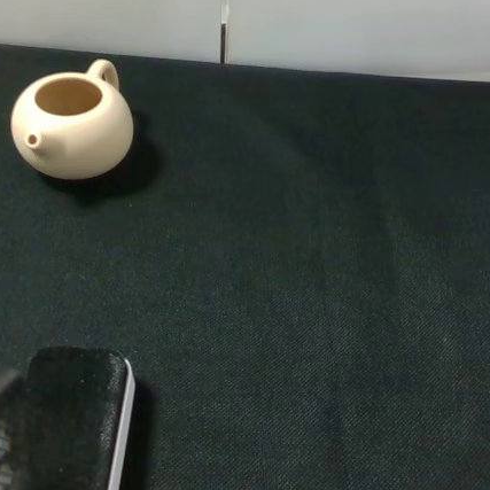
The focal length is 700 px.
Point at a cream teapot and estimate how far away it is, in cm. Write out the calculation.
Position in the image: (72, 126)
Edges: (14, 144), (128, 108)
Span in pixels = √((128 − 14)² + (144 − 108)²) = 120 px
Actual span ≈ 8.4 cm
Distance = focal length × actual span / span in pixels = 700 × 8.4 / 120 = 49.0 cm
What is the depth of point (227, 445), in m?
0.398
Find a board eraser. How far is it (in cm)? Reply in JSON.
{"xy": [68, 422], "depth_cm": 36.5}
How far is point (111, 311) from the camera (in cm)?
45.2
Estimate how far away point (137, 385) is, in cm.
41.8
